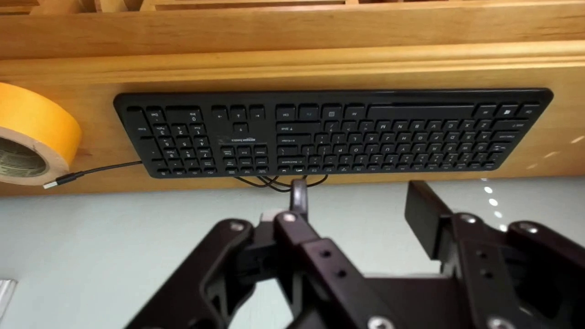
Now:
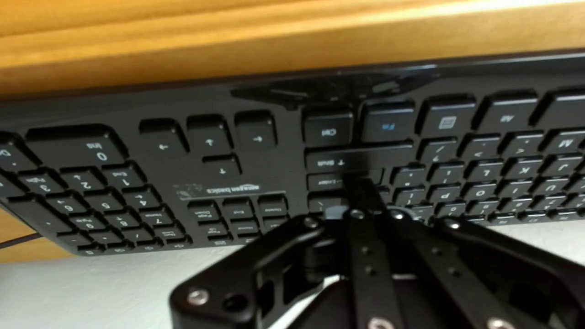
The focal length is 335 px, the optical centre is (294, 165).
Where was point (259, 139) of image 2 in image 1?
[258, 115]
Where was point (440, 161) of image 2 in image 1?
[333, 131]
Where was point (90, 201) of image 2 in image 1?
[177, 141]
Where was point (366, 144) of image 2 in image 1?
[301, 121]
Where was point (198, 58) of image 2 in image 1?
[237, 83]
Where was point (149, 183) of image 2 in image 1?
[206, 134]
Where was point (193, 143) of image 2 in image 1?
[231, 116]
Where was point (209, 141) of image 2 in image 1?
[238, 115]
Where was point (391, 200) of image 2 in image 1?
[316, 152]
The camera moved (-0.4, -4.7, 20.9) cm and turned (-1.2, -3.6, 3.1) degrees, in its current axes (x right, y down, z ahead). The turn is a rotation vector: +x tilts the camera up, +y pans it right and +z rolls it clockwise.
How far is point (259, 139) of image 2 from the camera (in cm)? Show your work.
Same point in image 1: (258, 115)
Lens distortion: small
With the camera's turn undone = (258, 115) rotated by (1.2, 3.6, -3.1) degrees = (276, 110)
Disparity in y = 110 - 139 = -29 px
Pixels from centre = 110 - 165 = -55 px
Depth = (focal length * move down - pixels from centre * move ahead) / disparity = (335 * (-4.7) - (-55) * 20.9) / (-29) = (-1574.5 - (-1149.5)) / (-29) = -425 / (-29) = 14.7 cm
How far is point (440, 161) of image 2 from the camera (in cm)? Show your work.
Same point in image 1: (333, 131)
Lens distortion: small
With the camera's turn undone = (333, 131) rotated by (1.2, 3.6, -3.1) degrees = (353, 121)
Disparity in x = 353 - 440 = -87 px
Pixels from centre = 353 - 294 = 59 px
Depth = (focal length * move right - pixels from centre * move ahead) / disparity = (335 * (-0.4) - 59 * 20.9) / (-87) = (-134 - 1233.1) / (-87) = -1367.1 / (-87) = 15.7 cm
